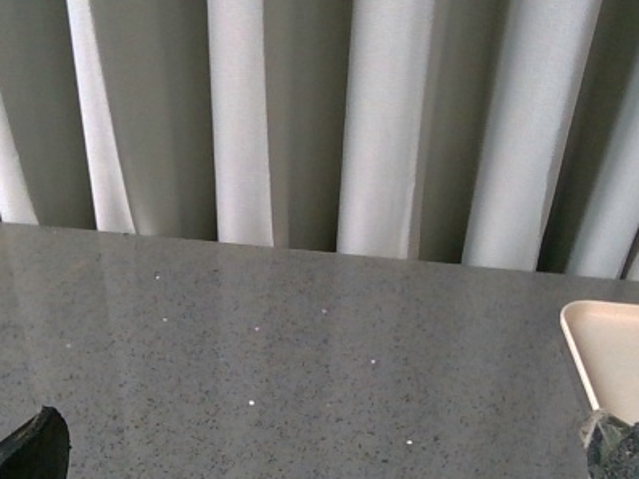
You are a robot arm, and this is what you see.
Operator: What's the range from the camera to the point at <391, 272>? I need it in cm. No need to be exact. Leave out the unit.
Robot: 66
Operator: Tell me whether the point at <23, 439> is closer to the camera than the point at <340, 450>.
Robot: yes
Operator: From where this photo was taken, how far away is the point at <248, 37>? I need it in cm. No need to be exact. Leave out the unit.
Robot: 57
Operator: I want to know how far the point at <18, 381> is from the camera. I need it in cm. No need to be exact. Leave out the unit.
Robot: 47
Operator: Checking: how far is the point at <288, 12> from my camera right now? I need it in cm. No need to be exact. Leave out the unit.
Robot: 58
